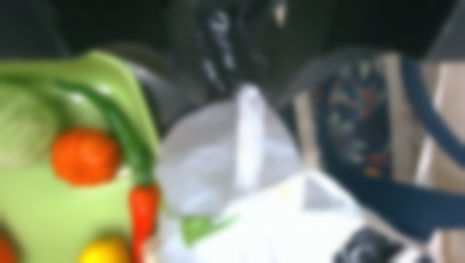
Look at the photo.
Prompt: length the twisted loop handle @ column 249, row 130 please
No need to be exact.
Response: about 9 cm

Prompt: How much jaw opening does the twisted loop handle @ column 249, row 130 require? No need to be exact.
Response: about 2 cm

